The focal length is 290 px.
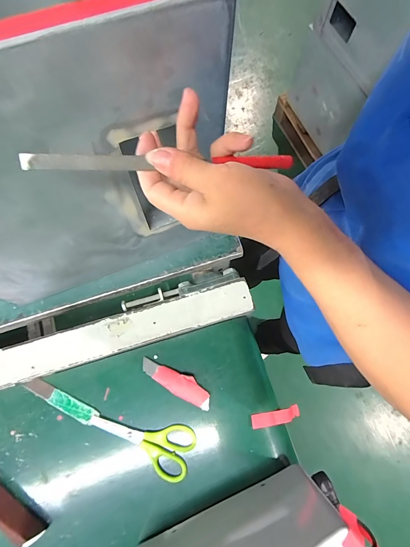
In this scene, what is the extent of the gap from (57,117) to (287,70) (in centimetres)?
188.1

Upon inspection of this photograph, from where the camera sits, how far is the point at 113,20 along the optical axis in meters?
0.16

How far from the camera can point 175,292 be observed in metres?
0.43

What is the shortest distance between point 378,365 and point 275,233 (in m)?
0.11

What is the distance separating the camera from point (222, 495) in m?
0.35

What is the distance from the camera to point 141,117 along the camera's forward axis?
0.22m

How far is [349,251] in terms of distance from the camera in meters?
0.19

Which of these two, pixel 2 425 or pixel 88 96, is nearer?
pixel 88 96

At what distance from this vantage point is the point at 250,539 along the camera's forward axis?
0.26m

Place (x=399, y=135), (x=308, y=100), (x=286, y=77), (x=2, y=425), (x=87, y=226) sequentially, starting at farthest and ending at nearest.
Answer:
(x=286, y=77) → (x=308, y=100) → (x=2, y=425) → (x=87, y=226) → (x=399, y=135)

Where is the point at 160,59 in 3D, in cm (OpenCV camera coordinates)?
(-2.8, -13.5, 18.4)

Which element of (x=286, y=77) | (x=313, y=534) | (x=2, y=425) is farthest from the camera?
(x=286, y=77)

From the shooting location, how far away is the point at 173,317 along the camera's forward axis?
1.322 ft

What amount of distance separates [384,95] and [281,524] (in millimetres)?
353

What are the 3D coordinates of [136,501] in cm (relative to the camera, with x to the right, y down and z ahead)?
(-8.2, 27.1, 34.8)

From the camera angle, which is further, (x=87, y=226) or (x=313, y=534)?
(x=87, y=226)

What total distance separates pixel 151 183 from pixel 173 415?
0.959 ft

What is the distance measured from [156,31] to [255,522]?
1.301ft

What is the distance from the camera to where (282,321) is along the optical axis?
3.288ft

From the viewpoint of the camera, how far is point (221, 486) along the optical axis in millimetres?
347

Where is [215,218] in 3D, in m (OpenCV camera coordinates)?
(0.007, -0.035, 0.183)

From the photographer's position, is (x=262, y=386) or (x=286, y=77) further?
(x=286, y=77)
